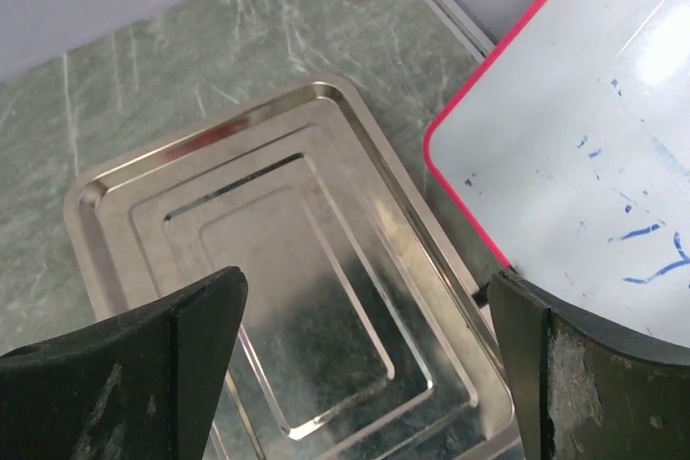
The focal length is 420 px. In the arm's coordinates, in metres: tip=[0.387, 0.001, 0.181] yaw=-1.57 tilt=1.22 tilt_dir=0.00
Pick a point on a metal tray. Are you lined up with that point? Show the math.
Metal tray: at (271, 192)
Where the gripper would land if it went straight down: (374, 331)
Error right in the image ≈ -0.087 m
Error up in the image ≈ 0.112 m
Image right, in the arm's axes = (cos(yaw), sin(yaw)) = (cos(-1.57), sin(-1.57)) = (0.001, -1.000)
Image up, in the arm's axes = (-sin(yaw), cos(yaw)) = (1.000, 0.001)
Move = error right × image right + error up × image up = -0.087 × (0.001, -1.000) + 0.112 × (1.000, 0.001) = (0.112, 0.087) m
New position = tip + move = (0.387, 0.001) + (0.112, 0.087) = (0.499, 0.088) m
Distance to move = √(0.112² + 0.087²) = 0.142 m
Lined up (within 0.02 m)? 0.142 ≥ 0.02, so no
